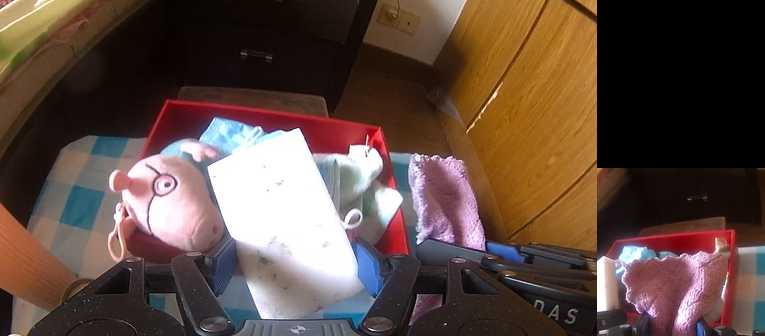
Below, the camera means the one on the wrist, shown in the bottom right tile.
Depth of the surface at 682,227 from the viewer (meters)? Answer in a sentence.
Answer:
From the viewpoint of this photo, the surface at 682,227 is 0.542 m away.
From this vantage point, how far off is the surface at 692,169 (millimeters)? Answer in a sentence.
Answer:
The depth of the surface at 692,169 is 701 mm.
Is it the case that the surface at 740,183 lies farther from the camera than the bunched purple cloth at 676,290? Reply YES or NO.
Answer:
YES
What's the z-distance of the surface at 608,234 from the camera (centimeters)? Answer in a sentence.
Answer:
The camera is separated from the surface at 608,234 by 71.0 cm.
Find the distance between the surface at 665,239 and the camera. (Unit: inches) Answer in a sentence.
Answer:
Along the camera's viewing axis, the surface at 665,239 is 15.6 in out.
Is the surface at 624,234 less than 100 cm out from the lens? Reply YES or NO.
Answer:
YES
